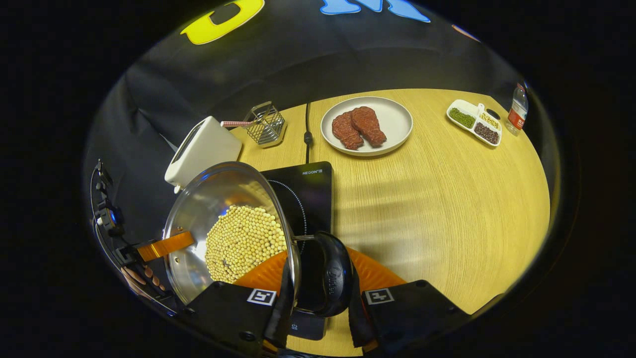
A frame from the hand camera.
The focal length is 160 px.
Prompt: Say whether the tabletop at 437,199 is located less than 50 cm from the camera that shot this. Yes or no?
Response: Yes.

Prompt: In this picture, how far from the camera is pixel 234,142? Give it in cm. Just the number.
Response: 40.9

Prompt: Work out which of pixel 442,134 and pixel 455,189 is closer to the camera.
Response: pixel 455,189

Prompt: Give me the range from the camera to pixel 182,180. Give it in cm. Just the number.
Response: 26.0

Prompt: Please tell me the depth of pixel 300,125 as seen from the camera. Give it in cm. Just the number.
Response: 41.2

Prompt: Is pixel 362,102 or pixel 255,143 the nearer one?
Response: pixel 362,102

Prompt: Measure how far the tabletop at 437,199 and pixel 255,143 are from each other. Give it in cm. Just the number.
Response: 47.8

